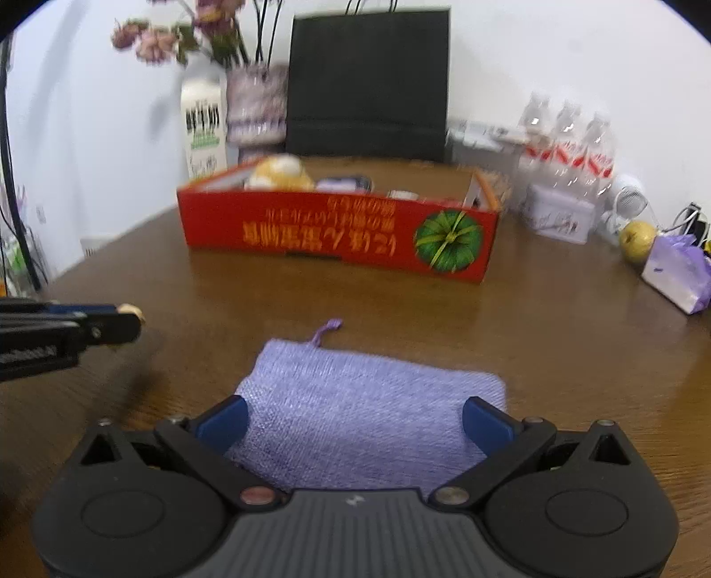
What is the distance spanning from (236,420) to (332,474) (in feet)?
0.155

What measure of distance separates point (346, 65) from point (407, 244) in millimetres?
332

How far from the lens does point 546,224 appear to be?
1.345 feet

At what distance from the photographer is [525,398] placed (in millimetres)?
176

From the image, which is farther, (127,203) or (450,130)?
(127,203)

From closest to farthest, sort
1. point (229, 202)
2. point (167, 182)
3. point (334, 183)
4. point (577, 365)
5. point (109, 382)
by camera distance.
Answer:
point (109, 382)
point (577, 365)
point (229, 202)
point (334, 183)
point (167, 182)

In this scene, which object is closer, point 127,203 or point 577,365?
point 577,365

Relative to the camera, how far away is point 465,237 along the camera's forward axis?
0.259 metres

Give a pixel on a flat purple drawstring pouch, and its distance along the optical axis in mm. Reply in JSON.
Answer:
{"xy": [355, 409], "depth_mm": 162}

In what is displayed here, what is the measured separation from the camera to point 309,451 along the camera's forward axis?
14.1cm

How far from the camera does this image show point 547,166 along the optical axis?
17.01 inches

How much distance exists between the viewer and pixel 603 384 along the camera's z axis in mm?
181

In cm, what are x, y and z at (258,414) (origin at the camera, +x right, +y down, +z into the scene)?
(-4.9, 4.6, 15.3)

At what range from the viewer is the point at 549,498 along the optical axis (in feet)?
0.161

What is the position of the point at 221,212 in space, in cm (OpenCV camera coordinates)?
(-13.6, -10.8, 30.0)

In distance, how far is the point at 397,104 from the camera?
395 millimetres

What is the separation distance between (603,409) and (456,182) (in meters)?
0.370

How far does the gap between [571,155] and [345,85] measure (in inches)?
14.77
